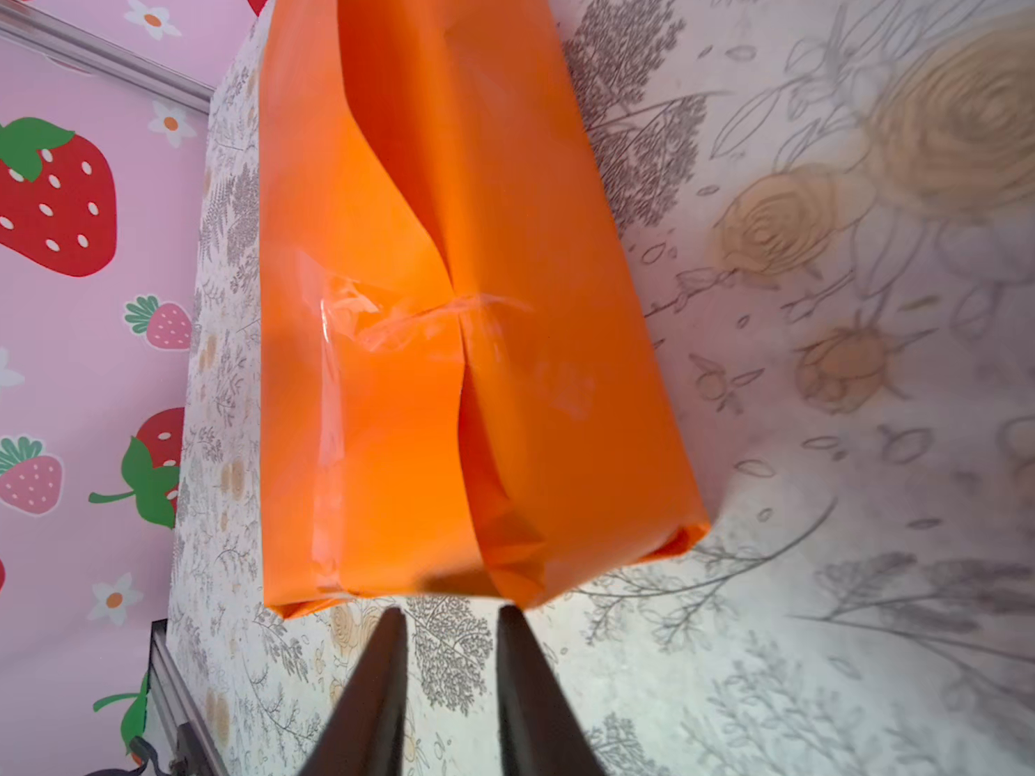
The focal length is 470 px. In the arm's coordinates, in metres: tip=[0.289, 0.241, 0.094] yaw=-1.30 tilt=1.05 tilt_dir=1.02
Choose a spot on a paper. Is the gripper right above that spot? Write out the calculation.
Paper: at (442, 324)
Where the gripper would land: (645, 578)
Offset right in the image ≈ 0.001 m
Offset up in the image ≈ 0.061 m
Image right, in the arm's axes = (cos(yaw), sin(yaw)) = (cos(-1.30), sin(-1.30)) = (0.267, -0.964)
Image up, in the arm's axes = (-sin(yaw), cos(yaw)) = (0.964, 0.267)
Move = offset right · image right + offset up · image up = 0.001 · (0.267, -0.964) + 0.061 · (0.964, 0.267) = (0.059, 0.015) m
New position = tip + move = (0.289, 0.241) + (0.059, 0.015) = (0.348, 0.256) m
Length of the move = √(0.059² + 0.015²) = 0.061 m
Lined up (within 0.02 m)? 0.061 ≥ 0.02, so no
